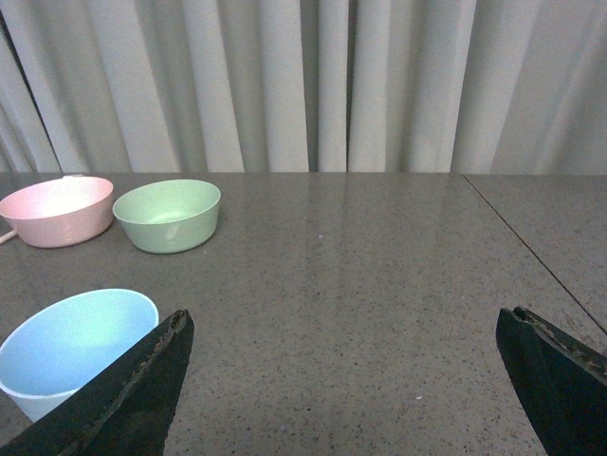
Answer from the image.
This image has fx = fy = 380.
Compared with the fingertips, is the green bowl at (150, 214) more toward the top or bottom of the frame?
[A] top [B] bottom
[A] top
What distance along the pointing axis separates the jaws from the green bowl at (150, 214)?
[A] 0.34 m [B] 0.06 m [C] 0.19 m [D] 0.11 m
[A] 0.34 m
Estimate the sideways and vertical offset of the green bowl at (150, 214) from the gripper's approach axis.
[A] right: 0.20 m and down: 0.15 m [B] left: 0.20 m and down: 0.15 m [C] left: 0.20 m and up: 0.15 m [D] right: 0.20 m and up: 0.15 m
[B] left: 0.20 m and down: 0.15 m
